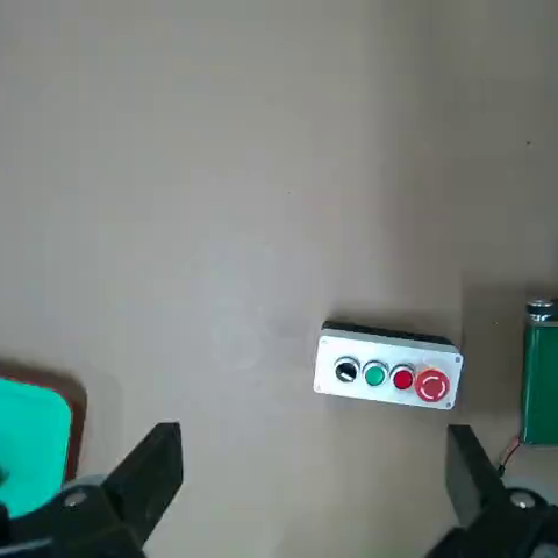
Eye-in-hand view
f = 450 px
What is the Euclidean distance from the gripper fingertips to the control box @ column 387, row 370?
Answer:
37.9 cm
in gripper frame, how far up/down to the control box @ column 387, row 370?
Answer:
down 9.5 cm
